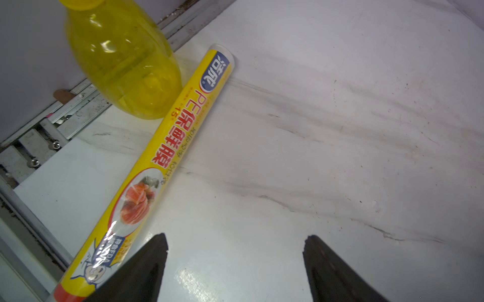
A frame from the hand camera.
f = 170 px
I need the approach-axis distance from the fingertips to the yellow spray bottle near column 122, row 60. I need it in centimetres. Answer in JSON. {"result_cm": 9.5}
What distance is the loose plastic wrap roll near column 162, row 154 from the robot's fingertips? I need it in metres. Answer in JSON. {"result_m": 0.126}
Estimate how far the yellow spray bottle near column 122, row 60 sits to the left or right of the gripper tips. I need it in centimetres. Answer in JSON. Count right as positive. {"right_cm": -9.6}
